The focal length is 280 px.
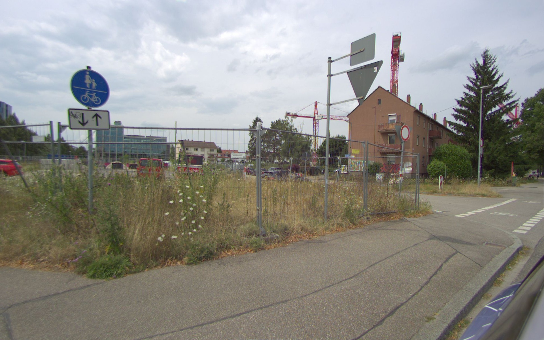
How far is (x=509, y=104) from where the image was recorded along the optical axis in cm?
3990

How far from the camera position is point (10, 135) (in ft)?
17.1

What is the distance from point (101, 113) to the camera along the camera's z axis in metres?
4.74

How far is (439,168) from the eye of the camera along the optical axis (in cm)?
3500

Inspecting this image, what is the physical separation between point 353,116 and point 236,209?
4049 centimetres

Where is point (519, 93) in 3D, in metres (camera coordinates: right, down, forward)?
(35.34, -9.97, 39.61)

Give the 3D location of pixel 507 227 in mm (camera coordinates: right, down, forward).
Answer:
(6510, 1589, 7674)

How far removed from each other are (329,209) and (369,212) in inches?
48.9

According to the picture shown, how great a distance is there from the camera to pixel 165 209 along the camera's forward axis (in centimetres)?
579

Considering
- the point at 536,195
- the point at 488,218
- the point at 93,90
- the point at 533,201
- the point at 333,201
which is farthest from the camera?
the point at 536,195

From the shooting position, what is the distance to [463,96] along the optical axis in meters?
43.3

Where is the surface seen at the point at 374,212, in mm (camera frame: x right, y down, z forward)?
(2783, 1145, 7353)

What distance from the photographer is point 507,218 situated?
9267mm

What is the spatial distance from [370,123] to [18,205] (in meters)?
42.0

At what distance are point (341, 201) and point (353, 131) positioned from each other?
38.6 metres

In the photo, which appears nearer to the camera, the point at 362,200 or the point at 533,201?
the point at 362,200

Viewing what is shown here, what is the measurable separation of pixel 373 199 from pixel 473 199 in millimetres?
11383

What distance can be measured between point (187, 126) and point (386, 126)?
38955 mm

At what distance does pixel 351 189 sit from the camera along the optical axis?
716 centimetres

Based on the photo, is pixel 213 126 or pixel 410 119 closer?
pixel 213 126

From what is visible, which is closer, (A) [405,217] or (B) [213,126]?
(B) [213,126]

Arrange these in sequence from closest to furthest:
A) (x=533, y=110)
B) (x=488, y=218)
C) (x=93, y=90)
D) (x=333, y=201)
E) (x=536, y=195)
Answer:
(x=93, y=90) < (x=333, y=201) < (x=488, y=218) < (x=536, y=195) < (x=533, y=110)

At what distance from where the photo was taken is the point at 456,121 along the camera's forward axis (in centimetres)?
4280
